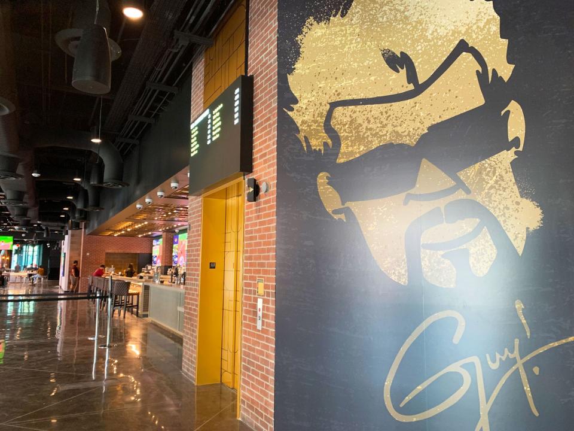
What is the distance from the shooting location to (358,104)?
120 inches

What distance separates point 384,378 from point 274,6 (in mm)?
3284

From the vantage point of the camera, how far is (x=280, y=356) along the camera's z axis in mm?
3180

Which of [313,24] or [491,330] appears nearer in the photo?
[491,330]

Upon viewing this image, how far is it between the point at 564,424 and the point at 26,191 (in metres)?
12.9

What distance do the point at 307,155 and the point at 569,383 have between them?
88.6 inches

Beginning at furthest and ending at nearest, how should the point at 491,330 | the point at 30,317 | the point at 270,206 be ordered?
the point at 30,317, the point at 270,206, the point at 491,330

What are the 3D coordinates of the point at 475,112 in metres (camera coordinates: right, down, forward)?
(1.20, -0.65, 2.53)

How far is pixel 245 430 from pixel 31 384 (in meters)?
2.89

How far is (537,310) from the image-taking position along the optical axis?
226 cm

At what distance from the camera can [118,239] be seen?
70.6 ft

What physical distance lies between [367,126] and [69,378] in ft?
15.3

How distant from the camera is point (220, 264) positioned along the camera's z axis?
5.15m

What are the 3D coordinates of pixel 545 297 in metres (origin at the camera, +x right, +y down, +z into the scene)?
(1.46, 0.47, 2.25)

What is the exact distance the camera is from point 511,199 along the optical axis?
7.85ft

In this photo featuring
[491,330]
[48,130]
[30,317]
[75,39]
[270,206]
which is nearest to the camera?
[491,330]

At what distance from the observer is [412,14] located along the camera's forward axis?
112 inches

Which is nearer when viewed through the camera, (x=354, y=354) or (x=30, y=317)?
(x=354, y=354)

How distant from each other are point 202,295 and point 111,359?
6.97ft

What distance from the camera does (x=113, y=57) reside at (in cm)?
428

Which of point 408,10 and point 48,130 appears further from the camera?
point 48,130

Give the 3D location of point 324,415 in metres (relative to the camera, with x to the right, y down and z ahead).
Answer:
(0.28, 1.48, 2.93)

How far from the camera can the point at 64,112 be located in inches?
334
